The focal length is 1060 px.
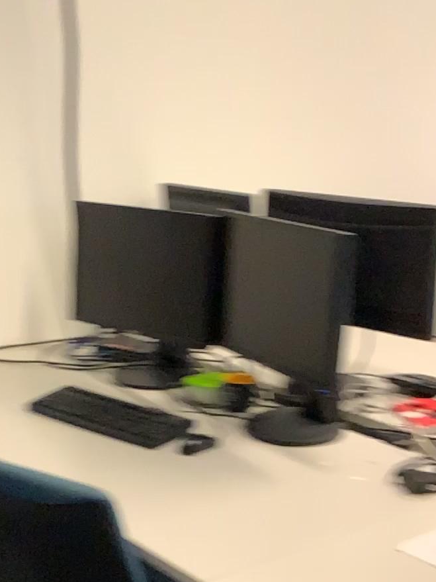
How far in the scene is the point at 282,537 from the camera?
203cm

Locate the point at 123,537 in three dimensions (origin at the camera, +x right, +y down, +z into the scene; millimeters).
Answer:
(-179, 471, 1992)

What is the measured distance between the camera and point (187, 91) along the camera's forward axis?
3.64 m

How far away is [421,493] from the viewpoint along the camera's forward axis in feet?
7.41

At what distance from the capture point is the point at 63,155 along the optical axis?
3.37 meters

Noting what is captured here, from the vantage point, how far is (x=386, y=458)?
2447 millimetres

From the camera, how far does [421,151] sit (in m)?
4.43

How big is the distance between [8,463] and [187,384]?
69 centimetres

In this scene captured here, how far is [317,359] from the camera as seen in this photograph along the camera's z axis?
2.46 meters

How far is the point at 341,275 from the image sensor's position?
2390mm

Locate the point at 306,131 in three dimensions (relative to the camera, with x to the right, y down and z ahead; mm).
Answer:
(329, -595, 4015)

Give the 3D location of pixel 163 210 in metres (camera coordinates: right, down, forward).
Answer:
(-0.16, -0.23, 3.07)

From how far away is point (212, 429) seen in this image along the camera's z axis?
8.51 ft
